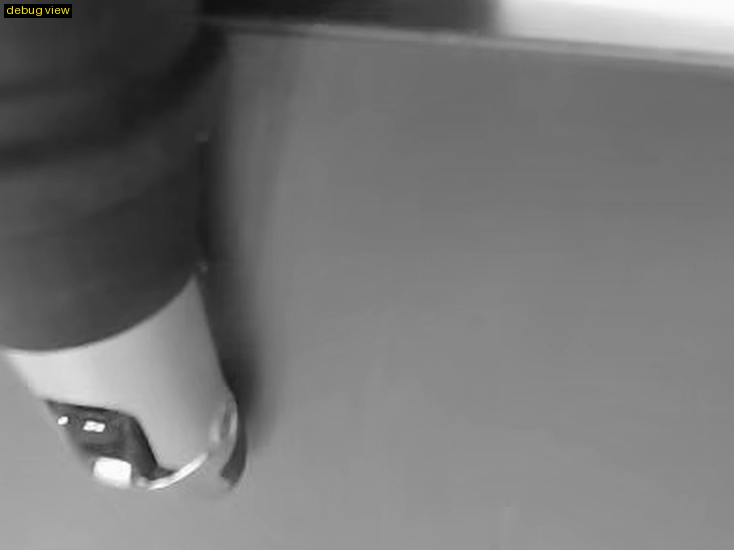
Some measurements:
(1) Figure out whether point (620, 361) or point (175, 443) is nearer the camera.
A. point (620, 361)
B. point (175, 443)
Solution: B
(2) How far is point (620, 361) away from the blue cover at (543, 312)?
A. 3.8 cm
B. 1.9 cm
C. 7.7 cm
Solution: B
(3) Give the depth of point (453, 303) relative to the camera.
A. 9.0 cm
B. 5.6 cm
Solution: A
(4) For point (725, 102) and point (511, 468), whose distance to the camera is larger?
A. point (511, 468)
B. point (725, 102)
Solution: A
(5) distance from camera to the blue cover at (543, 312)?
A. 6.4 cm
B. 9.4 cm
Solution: B
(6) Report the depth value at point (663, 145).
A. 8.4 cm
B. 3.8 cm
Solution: A
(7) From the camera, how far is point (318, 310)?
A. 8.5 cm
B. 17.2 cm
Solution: A
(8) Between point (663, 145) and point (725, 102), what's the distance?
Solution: 0.9 cm
